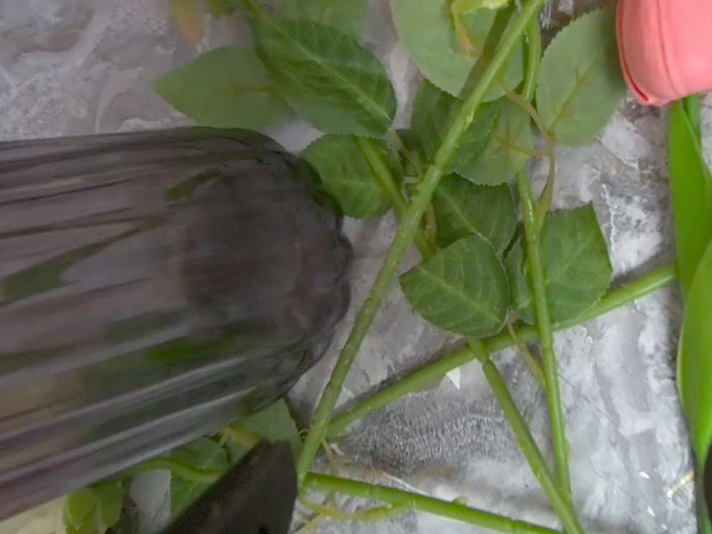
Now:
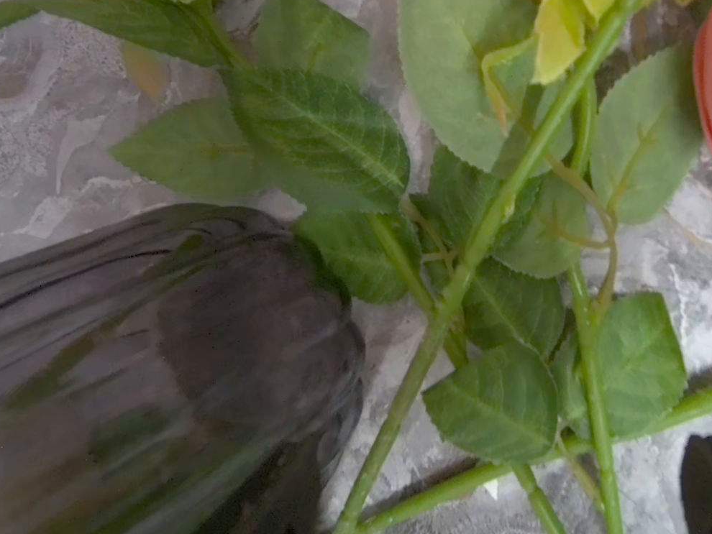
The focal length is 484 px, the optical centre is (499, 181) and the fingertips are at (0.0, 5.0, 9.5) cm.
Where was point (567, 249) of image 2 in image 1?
[516, 159]
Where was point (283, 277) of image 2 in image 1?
[289, 181]
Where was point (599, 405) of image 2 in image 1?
[542, 294]
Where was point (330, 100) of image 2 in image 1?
[334, 47]
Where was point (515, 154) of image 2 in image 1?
[476, 80]
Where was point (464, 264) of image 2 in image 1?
[433, 164]
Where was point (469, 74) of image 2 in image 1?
[444, 19]
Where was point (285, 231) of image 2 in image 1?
[290, 155]
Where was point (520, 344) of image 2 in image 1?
[478, 237]
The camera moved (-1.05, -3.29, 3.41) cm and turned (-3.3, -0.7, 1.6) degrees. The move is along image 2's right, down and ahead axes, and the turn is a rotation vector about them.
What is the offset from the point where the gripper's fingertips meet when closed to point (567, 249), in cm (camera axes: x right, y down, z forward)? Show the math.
Same point in image 1: (516, 159)
Lens distortion: small
With the camera's turn undone = (516, 159) rotated by (3.3, 0.7, -1.6) degrees = (521, 130)
Shift in y = 130 - 249 = -119 px
Pixels from centre = 130 - 181 = -51 px
Depth = (focal length * move down - pixels from centre * move ahead) / shift = (484 * (-3.29) - (-51) * 3.41) / (-119) = (-1592.36 - (-173.91)) / (-119) = -1418.45 / (-119) = 11.9 cm
Right of the camera = (x - centre x) * depth / focal length = (567 - 499) * 11.9 / 484 = 1.7 cm
Down from the camera = (y - centre y) * depth / focal length = (249 - 181) * 11.9 / 484 = 1.7 cm
From the fingertips = (right, down, depth) - fingertips = (1.7, 1.7, 11.9) - (0.0, 5.0, 9.5) = (1.7, -3.3, 2.4) cm
If I closed now, would that point be between the fingertips? no
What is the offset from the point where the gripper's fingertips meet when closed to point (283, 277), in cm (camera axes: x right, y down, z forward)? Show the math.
Same point in image 1: (289, 181)
Lens distortion: small
With the camera's turn undone = (289, 181) rotated by (3.3, 0.7, -1.6) degrees = (295, 159)
Shift in y = 159 - 277 = -118 px
Pixels from centre = 159 - 181 = -22 px
Depth = (focal length * move down - pixels from centre * move ahead) / shift = (484 * (-3.29) - (-22) * 3.41) / (-118) = (-1592.36 - (-75.02)) / (-118) = -1517.34 / (-118) = 12.9 cm
Right of the camera: about -5.7 cm
Down from the camera: about 2.4 cm
From the fingertips = (right, down, depth) - fingertips = (-5.7, 2.4, 12.9) - (0.0, 5.0, 9.5) = (-5.7, -2.6, 3.4) cm
If I closed now, would that point be between the fingertips? no
